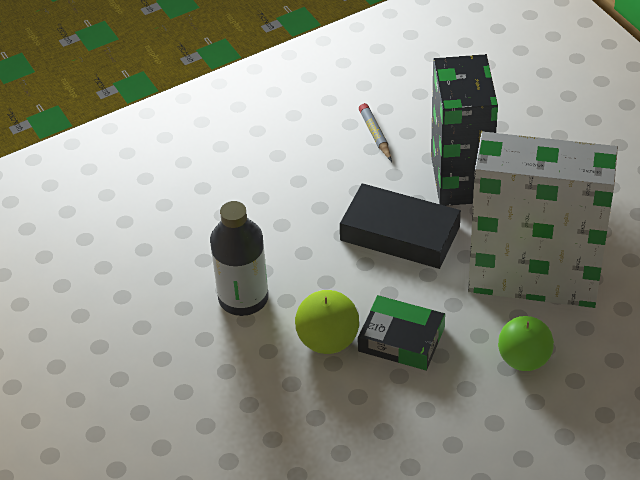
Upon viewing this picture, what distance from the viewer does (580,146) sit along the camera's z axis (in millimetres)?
1664

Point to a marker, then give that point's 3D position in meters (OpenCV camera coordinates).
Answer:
(375, 129), at (0.074, -0.146, 1.979)

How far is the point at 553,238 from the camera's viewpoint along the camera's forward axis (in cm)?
170.4

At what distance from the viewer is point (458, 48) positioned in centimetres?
210.2

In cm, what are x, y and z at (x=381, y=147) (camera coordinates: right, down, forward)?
(8.1, -12.2, 196.1)

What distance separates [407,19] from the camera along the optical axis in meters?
2.148

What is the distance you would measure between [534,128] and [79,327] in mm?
658

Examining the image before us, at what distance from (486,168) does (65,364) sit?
0.543 metres

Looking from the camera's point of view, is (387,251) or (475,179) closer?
(475,179)

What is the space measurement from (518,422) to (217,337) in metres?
0.369

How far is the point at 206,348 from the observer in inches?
69.38

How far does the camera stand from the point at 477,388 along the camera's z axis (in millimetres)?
1709

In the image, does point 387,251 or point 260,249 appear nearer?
point 260,249

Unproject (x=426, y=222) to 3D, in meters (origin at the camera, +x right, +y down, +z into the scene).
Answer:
(0.131, -0.022, 1.839)

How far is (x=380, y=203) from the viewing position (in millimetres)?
1863

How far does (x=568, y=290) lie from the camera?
1.765m

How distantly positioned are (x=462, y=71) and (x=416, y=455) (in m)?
0.478
